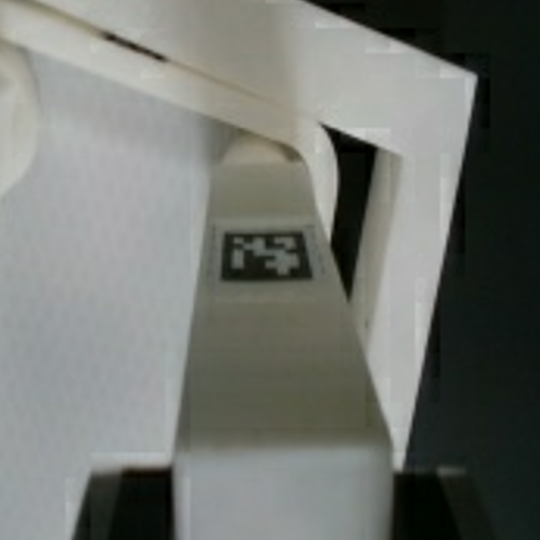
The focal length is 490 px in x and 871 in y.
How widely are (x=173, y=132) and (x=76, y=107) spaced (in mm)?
38

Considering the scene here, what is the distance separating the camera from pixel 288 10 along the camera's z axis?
6.41 inches

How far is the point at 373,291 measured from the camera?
18.9 cm

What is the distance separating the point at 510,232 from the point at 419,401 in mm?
54

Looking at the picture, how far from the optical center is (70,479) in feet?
0.71

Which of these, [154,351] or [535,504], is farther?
[535,504]

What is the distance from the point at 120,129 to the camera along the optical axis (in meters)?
0.19

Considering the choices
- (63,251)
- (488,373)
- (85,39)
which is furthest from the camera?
(488,373)

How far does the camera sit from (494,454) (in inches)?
8.97

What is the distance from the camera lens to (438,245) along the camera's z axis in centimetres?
18.1

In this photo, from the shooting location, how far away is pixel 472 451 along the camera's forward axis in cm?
22.7

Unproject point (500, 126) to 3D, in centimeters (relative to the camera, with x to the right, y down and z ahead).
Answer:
(9.2, -3.2, 20.2)

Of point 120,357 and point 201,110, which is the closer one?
point 201,110

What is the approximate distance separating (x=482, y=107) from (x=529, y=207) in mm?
32

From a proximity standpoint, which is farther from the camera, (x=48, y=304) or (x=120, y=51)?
(x=48, y=304)

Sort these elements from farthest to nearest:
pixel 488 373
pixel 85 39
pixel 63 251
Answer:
pixel 488 373 → pixel 63 251 → pixel 85 39

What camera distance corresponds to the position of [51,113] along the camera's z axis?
0.618ft

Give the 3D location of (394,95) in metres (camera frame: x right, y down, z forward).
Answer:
(0.043, -0.034, 0.170)

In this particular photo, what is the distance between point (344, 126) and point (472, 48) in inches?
2.43

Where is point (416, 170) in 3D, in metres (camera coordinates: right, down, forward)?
(0.051, -0.020, 0.176)

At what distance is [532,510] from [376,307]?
108 millimetres

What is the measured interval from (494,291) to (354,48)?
0.09 metres

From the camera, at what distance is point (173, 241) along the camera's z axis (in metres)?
0.20
